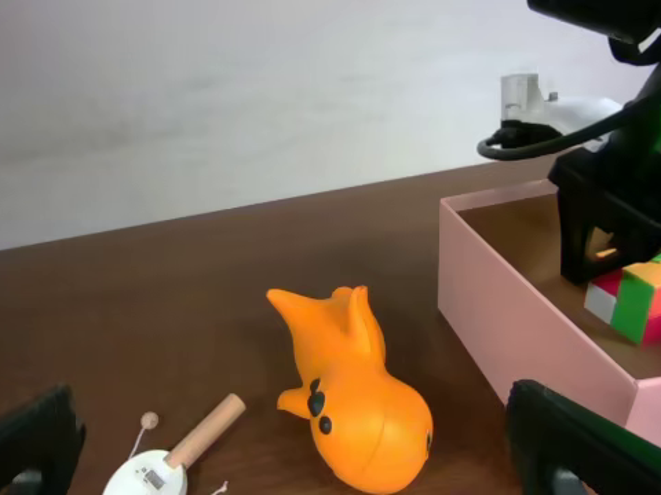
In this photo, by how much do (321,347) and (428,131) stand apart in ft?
1.409

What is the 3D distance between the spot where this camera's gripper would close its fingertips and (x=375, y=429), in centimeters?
13.9

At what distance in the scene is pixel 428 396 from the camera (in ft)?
1.005

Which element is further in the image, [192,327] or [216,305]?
[216,305]

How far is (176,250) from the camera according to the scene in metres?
0.527

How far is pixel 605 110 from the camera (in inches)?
10.85

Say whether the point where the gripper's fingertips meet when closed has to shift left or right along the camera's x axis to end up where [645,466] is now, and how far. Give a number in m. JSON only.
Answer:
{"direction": "right", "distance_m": 0.050}

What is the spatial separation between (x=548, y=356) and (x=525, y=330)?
21mm

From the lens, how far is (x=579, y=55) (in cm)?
61.5

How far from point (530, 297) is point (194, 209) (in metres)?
0.482

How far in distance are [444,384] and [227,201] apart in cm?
40.5

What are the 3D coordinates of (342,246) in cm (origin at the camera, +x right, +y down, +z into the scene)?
(1.2, -0.1, 49.2)

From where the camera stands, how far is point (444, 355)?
33.7cm

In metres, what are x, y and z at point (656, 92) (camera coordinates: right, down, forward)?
(0.161, -0.077, 0.232)

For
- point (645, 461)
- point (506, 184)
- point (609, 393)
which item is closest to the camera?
point (645, 461)

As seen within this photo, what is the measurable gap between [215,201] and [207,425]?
1.257ft

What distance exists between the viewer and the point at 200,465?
0.904 ft

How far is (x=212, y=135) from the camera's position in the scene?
1.877 ft

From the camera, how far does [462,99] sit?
611 mm

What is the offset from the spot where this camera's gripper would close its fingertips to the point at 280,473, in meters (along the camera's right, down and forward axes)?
(-0.023, 0.103, 0.172)

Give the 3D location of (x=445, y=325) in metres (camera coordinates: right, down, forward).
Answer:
(0.092, 0.063, 0.367)

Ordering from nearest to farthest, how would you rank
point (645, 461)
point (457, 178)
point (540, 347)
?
point (645, 461)
point (540, 347)
point (457, 178)

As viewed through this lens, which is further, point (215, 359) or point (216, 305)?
point (216, 305)

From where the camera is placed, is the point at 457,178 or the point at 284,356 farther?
the point at 457,178

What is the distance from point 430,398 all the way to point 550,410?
9.31 inches

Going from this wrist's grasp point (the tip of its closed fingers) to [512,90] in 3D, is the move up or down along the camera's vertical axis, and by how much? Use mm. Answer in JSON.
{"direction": "up", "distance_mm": 136}

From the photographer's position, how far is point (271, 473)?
26.7 centimetres
